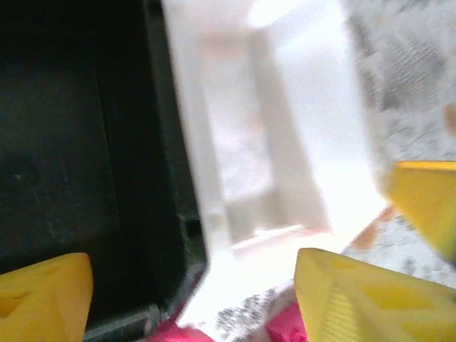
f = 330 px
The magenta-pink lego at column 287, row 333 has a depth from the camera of 21 centimeters.
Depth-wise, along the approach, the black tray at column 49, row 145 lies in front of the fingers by 9 centimeters.
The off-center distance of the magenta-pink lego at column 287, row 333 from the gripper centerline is 6 centimeters to the right.
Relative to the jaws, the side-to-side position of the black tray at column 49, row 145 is 8 centimeters to the left.
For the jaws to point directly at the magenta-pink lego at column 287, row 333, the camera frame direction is down.
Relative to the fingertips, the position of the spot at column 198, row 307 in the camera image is lower.
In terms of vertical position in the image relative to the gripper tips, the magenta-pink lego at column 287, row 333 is further down.
